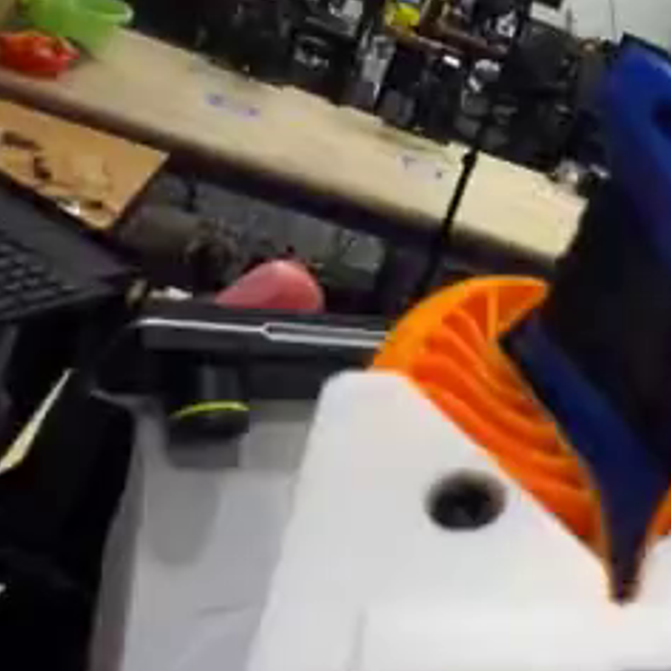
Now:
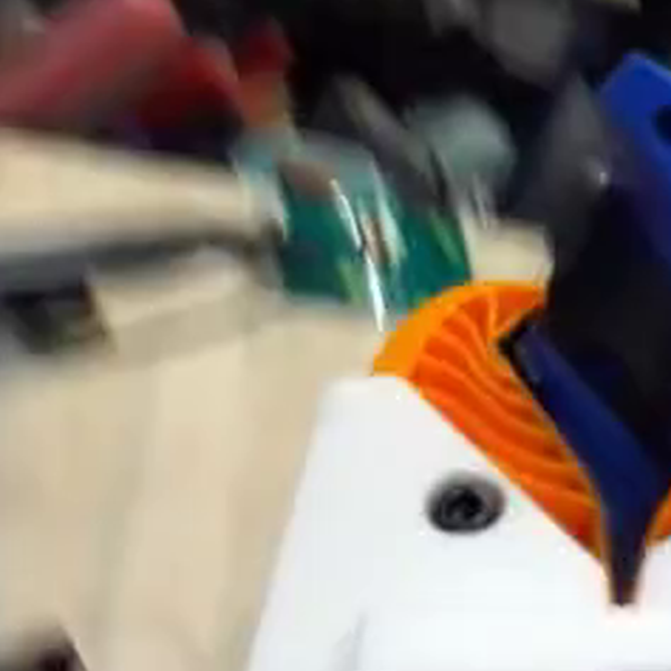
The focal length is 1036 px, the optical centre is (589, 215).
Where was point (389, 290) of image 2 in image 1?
hidden
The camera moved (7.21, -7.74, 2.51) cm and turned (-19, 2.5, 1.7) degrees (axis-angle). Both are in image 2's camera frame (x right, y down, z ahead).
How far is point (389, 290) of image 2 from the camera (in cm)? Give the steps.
Same point in image 1: hidden, so can't triangulate
Depth: about 87.9 cm
